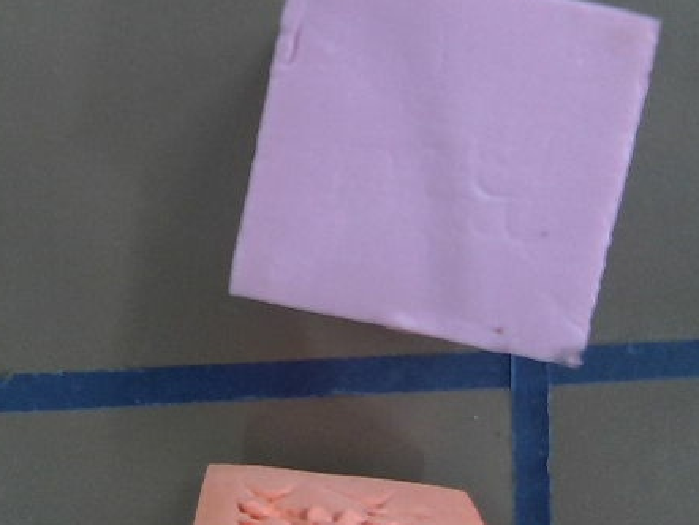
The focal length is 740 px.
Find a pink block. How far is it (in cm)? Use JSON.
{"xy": [451, 116], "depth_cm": 12.2}
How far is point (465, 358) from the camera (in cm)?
18.6
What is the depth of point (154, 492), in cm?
18.7
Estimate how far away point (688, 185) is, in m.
0.18
